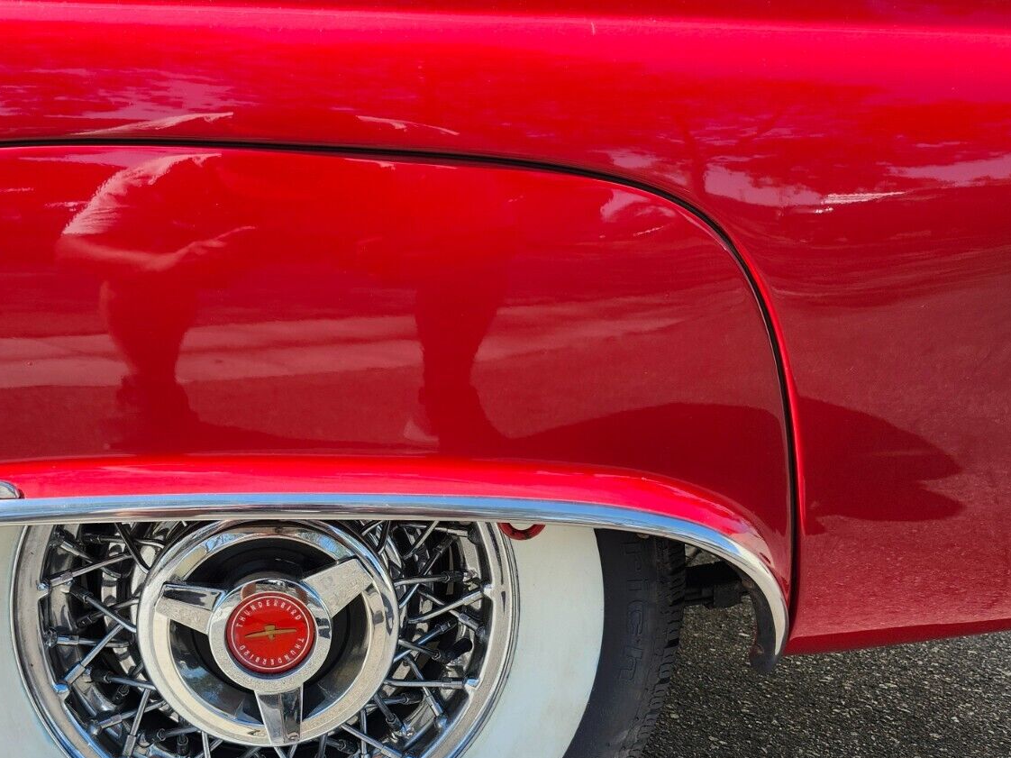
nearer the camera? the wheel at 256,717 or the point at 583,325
point at 583,325
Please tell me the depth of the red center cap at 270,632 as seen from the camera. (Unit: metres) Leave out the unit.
1.33
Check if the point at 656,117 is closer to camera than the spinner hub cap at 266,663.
yes
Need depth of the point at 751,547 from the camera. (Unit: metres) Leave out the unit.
1.25
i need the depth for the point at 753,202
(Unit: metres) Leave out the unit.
1.17
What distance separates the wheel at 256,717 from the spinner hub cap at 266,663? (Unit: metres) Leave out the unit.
0.06
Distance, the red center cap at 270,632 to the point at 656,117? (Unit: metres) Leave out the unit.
0.50
